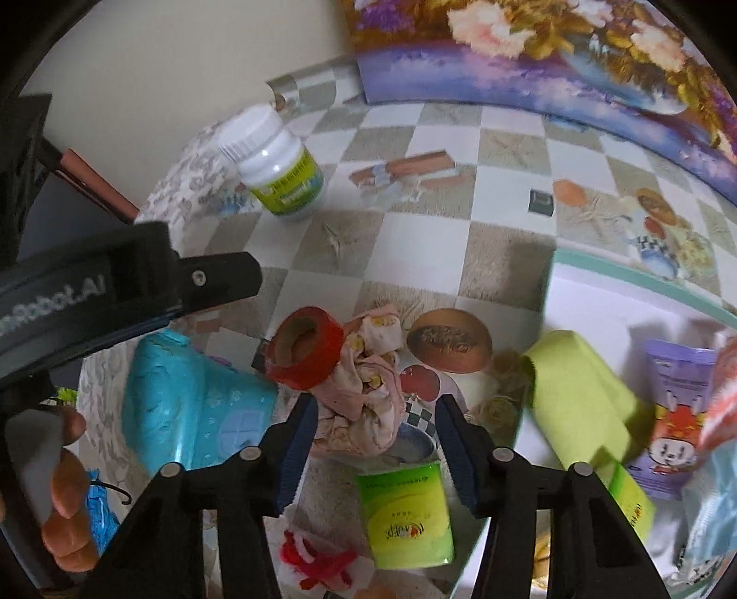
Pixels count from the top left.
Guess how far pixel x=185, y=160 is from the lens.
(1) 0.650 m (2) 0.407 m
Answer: (2) 0.407 m
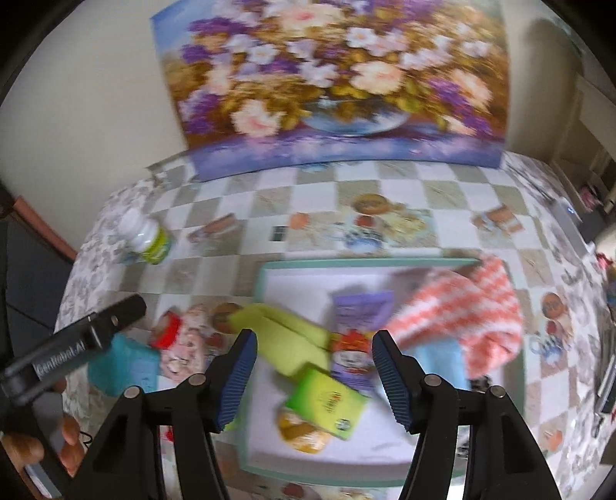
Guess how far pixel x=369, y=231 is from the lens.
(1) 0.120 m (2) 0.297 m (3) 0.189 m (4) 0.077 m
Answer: (2) 0.297 m
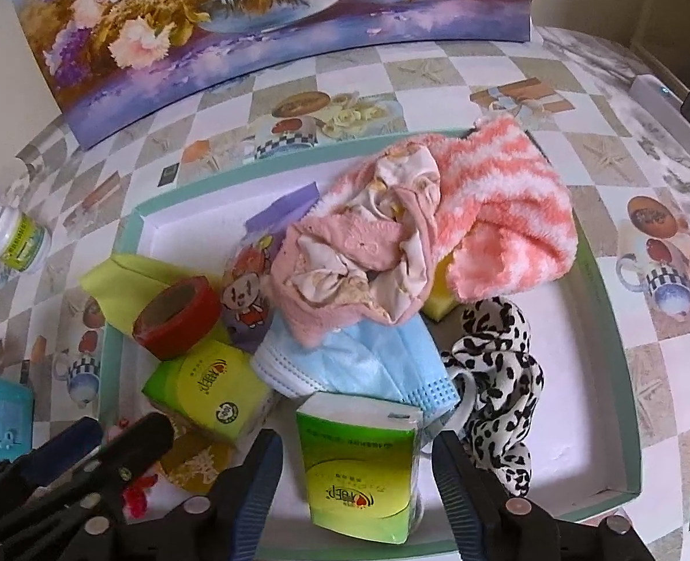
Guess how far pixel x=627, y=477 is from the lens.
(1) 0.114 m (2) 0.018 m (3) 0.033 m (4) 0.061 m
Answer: (1) 0.114 m
